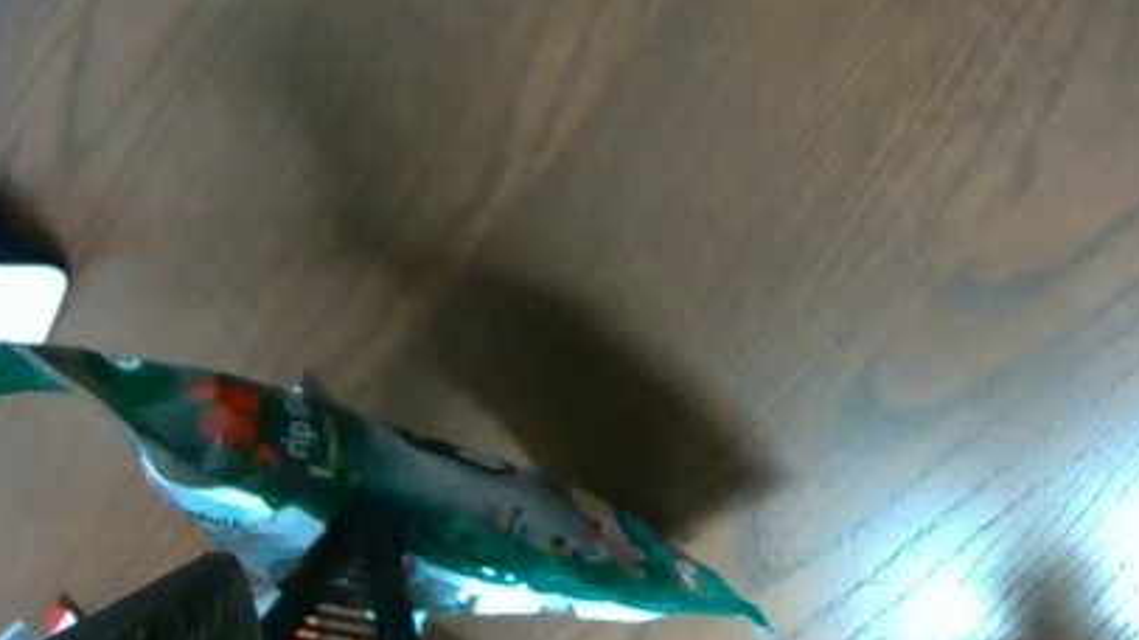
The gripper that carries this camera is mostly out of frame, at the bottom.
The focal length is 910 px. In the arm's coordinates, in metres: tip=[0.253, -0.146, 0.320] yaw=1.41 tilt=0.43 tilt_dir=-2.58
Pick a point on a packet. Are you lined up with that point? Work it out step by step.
Packet: at (262, 506)
Going straight down, the gripper lands at: (913, 293)
Gap right in the image ≈ -0.195 m
Gap up in the image ≈ -0.059 m
Image right, in the arm's axes = (cos(yaw), sin(yaw)) = (cos(1.41), sin(1.41)) = (0.160, 0.987)
Image up, in the arm's axes = (-sin(yaw), cos(yaw)) = (-0.987, 0.160)
Move = gap right × image right + gap up × image up = -0.195 × (0.160, 0.987) + (-0.059) × (-0.987, 0.160) = (0.027, -0.202) m
Target = tip + move = (0.253, -0.146) + (0.027, -0.202) = (0.280, -0.348) m
Length of the move = √(0.027² + (-0.202)²) = 0.204 m
Lined up (within 0.02 m)? 0.204 ≥ 0.02, so no
